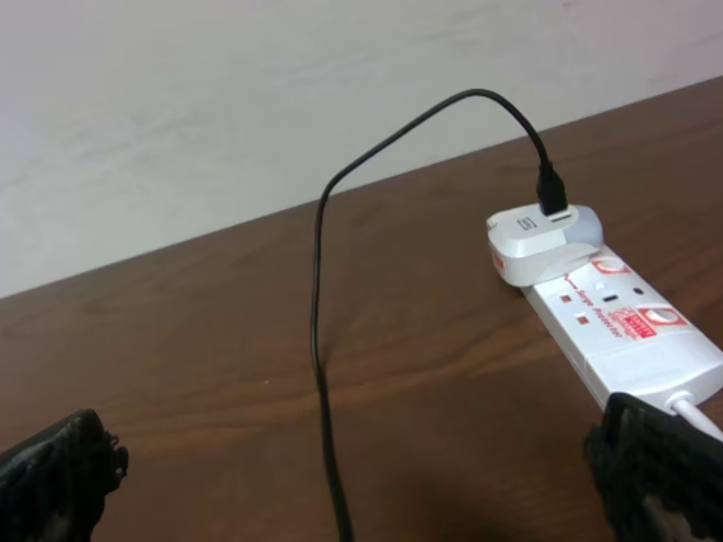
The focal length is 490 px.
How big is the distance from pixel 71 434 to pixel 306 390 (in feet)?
0.87

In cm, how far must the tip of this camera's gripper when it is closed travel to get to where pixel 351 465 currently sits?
20.1

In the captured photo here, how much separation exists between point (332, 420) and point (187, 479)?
9.9 centimetres

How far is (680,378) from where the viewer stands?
244 mm

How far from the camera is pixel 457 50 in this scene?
0.53 metres

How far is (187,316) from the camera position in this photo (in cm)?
46.6

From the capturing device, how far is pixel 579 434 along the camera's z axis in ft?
0.85

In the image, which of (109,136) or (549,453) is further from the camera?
(109,136)

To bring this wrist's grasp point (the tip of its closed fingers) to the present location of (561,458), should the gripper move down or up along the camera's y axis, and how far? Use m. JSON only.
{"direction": "down", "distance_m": 0.061}

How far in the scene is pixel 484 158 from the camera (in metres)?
0.56

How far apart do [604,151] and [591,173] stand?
0.156 feet

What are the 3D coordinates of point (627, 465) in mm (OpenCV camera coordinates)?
(43, 32, 81)

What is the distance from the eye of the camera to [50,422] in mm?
392

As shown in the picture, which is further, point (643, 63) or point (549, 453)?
point (643, 63)

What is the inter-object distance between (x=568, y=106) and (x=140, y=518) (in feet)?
1.89

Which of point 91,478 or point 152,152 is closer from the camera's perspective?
point 91,478

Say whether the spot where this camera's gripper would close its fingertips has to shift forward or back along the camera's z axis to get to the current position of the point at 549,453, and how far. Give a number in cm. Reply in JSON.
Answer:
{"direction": "forward", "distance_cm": 16.1}

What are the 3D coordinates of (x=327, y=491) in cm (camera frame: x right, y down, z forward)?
(-1.9, 12.3, 27.2)

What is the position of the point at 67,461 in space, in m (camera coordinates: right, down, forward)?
(-0.050, 0.032, 0.080)

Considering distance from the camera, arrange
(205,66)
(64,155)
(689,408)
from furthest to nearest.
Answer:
1. (64,155)
2. (205,66)
3. (689,408)

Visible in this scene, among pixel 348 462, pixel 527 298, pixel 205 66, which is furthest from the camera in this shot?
pixel 205 66

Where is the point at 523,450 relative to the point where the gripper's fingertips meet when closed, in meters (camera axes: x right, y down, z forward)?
(0.089, 0.060, 0.166)

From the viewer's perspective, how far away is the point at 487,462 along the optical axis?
260 mm

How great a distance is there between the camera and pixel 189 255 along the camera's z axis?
22.85 inches

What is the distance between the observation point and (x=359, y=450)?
28.8 centimetres

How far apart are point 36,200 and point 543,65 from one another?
0.61m

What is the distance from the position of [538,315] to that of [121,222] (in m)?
0.51
